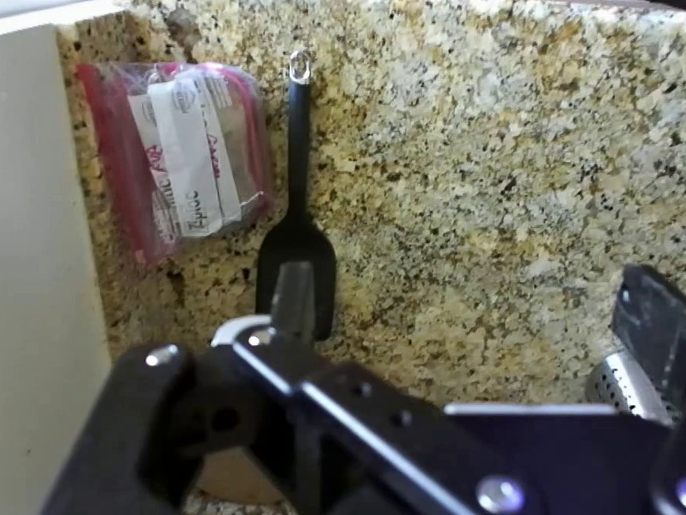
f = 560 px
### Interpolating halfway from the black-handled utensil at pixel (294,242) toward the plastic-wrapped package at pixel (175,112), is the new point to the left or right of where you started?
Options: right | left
left

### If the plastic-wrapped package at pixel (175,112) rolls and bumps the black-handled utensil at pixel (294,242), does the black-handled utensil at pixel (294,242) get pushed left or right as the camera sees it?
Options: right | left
right

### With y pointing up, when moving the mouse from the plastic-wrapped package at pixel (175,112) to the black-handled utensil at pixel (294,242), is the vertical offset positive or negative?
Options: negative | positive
negative

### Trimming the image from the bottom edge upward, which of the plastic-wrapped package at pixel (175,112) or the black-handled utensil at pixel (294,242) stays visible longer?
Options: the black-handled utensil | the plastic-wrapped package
the plastic-wrapped package

